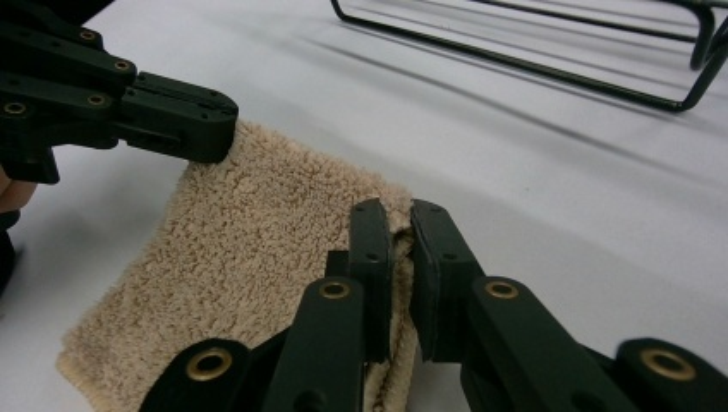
What depth would a depth sensor at the camera report for the towel seen at column 249, row 258?
A) 14.4 centimeters
B) 9.1 centimeters
Answer:
A
distance camera the point at column 718, row 237
A) 21.6 centimeters
B) 11.9 centimeters
Answer:
B
Okay, how far behind the point at column 297, row 273 does the point at column 139, row 160 sit?
A) 5.1 centimeters
B) 10.6 centimeters
C) 22.1 centimeters
Answer:
B
For this image, determine the depth of the point at column 227, row 186.
A) 25.2 centimeters
B) 15.9 centimeters
Answer:
B
Distance between the point at column 227, row 186 and the towel seen at column 249, row 258 please
A) 3.5 centimeters
B) 0.9 centimeters
C) 1.8 centimeters
Answer:
A
What distance separates the point at column 19, row 157 from the camera?
A) 35.5 centimeters
B) 12.5 centimeters
C) 21.1 centimeters
Answer:
B
